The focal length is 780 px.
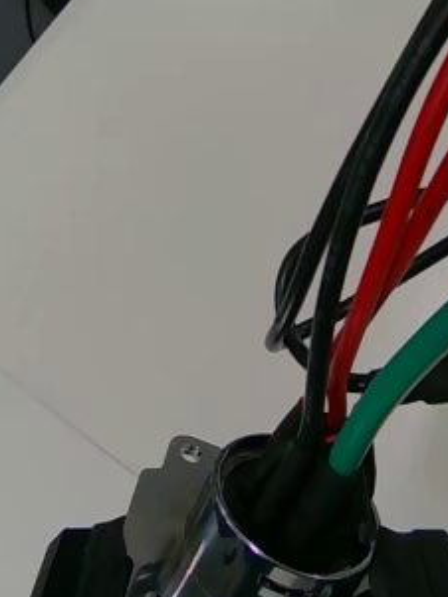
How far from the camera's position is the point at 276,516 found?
101mm

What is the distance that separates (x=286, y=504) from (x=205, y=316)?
0.262m

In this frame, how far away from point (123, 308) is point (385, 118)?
0.963ft

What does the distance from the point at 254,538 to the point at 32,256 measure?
0.300m

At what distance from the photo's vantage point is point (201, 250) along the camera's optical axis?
36.9 cm

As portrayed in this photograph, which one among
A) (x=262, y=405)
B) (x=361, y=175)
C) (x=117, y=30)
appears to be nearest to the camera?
(x=361, y=175)

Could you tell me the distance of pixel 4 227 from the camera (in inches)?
15.14

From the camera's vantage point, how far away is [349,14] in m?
0.383

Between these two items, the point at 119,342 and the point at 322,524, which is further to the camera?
the point at 119,342

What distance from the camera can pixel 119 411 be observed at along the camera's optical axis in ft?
1.178

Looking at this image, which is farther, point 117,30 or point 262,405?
point 117,30

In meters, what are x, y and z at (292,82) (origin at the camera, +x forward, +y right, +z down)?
(0.379, 0.034, -0.108)

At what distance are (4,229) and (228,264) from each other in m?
0.112

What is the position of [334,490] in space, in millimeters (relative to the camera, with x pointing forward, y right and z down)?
(99, 14, 24)

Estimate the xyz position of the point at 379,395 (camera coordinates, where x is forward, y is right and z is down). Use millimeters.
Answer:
(90, 18, 11)

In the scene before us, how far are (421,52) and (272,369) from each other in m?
0.281

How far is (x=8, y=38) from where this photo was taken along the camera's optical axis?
3.789 feet

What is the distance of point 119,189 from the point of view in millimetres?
380

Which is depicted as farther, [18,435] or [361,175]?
[18,435]

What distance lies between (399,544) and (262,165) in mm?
286

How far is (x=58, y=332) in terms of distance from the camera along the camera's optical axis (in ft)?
1.215

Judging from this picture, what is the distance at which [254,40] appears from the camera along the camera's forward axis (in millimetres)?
387

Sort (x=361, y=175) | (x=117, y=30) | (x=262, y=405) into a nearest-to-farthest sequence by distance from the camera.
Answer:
(x=361, y=175)
(x=262, y=405)
(x=117, y=30)
